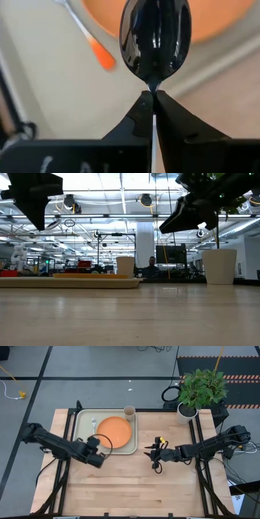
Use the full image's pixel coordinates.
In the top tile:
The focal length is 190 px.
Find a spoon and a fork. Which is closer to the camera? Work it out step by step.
Spoon: at (155, 27), depth ≈ 10.1 cm
Fork: at (73, 12), depth ≈ 32.0 cm
Comparison: 10.1 < 32.0
Answer: spoon
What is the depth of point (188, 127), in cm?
6.5
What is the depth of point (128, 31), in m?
0.108
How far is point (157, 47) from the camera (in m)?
0.102
